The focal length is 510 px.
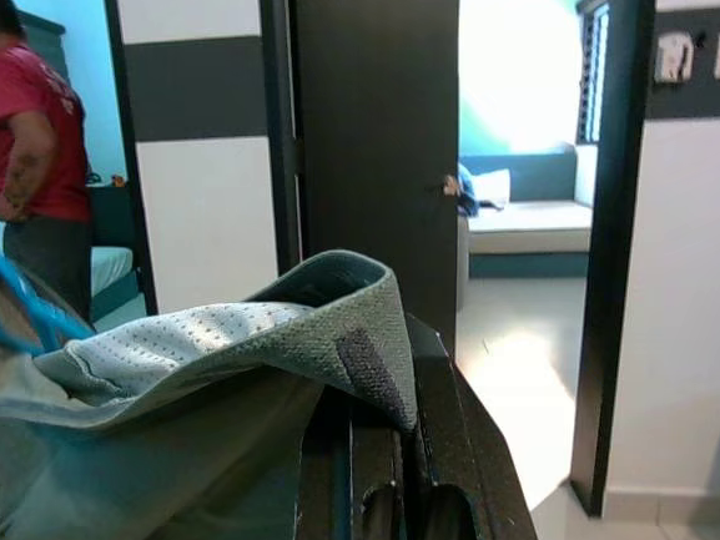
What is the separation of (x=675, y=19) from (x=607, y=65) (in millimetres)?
152

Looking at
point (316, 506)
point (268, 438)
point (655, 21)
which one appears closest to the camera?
point (316, 506)

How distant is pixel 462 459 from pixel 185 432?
0.057 m

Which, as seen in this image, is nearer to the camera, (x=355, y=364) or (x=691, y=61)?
(x=355, y=364)

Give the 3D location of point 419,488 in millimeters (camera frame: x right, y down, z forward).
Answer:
(8, 29, 67)

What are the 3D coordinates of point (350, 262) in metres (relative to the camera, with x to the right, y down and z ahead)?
(-0.002, -0.002, 0.097)

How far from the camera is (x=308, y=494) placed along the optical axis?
0.065 metres

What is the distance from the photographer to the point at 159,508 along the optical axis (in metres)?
0.101

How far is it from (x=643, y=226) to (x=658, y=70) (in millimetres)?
307

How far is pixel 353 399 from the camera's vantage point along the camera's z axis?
7.4 cm

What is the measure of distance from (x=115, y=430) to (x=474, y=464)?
7.5 centimetres

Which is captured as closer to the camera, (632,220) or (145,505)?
(145,505)

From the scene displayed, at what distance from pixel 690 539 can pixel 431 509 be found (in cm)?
141.6

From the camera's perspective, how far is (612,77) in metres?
1.086

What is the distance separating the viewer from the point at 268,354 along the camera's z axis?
0.068 metres

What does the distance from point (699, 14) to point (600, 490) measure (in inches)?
40.53

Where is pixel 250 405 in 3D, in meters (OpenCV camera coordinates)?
(-0.020, 0.025, 0.093)

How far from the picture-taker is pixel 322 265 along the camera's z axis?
10.4cm

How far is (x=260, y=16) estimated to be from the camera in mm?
1037

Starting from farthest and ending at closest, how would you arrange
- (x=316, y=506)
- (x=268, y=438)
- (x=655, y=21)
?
(x=655, y=21) → (x=268, y=438) → (x=316, y=506)

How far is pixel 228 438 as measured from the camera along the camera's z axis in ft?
0.312

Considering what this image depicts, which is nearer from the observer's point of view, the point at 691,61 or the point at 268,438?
the point at 268,438

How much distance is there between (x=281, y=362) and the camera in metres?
0.069
